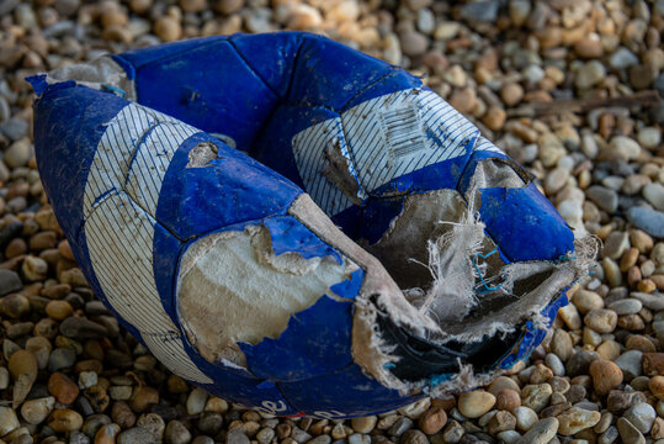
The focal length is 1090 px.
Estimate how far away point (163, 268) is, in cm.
40.1
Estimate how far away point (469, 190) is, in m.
0.433
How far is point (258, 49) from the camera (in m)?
0.505
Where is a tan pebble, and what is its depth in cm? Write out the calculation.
Position in the image: (577, 421)
Endpoints: (558, 427), (600, 415)
Span in pixels = √((600 − 558)² + (427 − 415)²) = 44 px
Physical span ≈ 1.8 cm
Depth = focal length × physical span ÷ span in pixels = 1090 × 1.8 ÷ 44 = 44.6 cm
